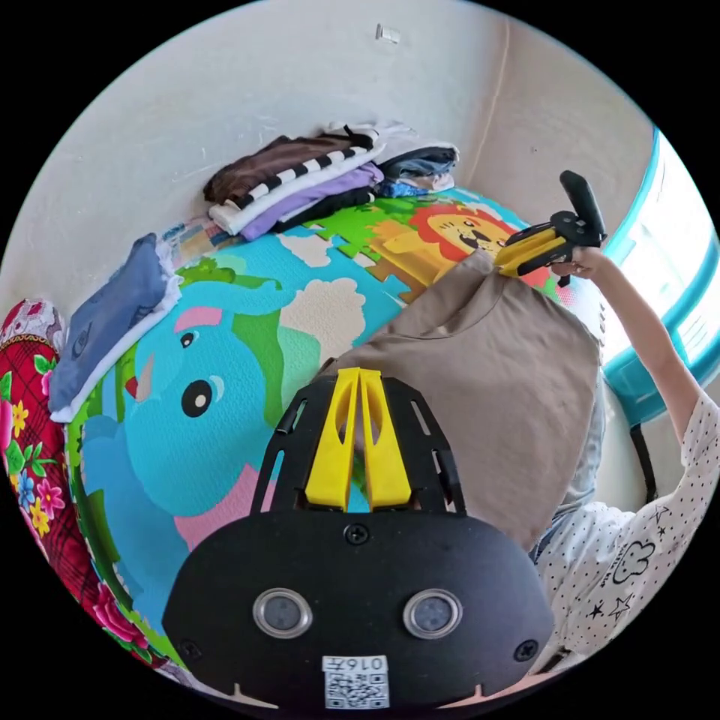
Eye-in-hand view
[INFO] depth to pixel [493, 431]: 231 mm
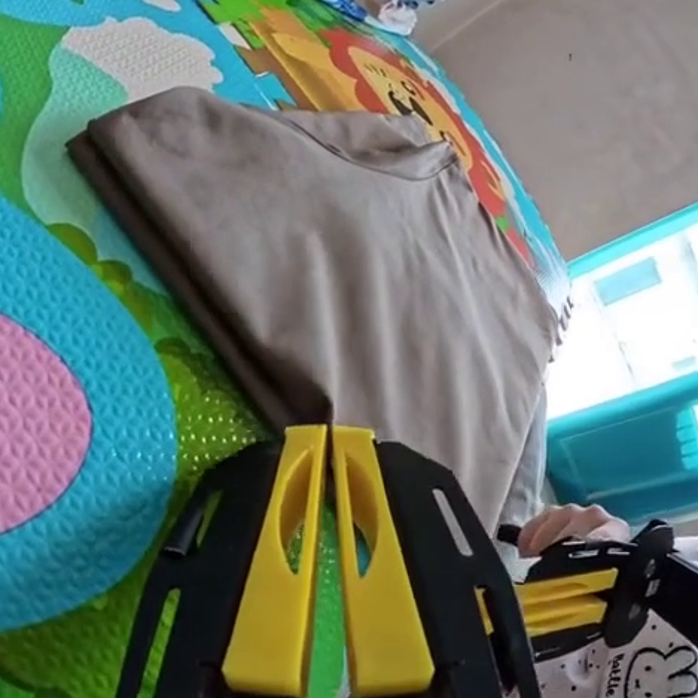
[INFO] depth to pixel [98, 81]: 238 mm
